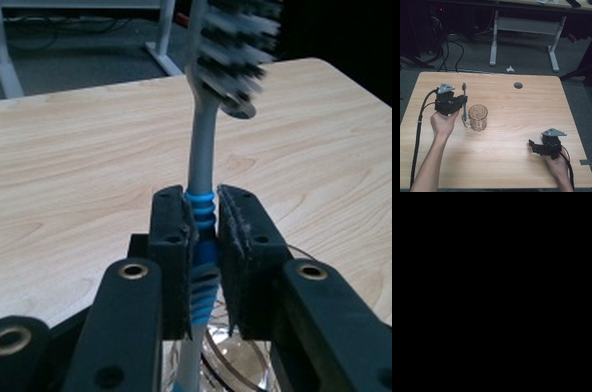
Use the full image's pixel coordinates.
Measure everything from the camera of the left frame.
The spot at (160,179) — depth (mm)? Just the number. 343
The spot at (23,181) is how far from the camera (mm)? Just the number. 300
Checking: how far is the spot at (179,64) from the spot at (311,132) (mm)? Just the number. 1494
Which sits further from the lens, the spot at (250,154) or the spot at (179,64)? spot at (179,64)
Where along the depth axis is the spot at (138,72), counting from the camera (mm)? Just the number. 1699
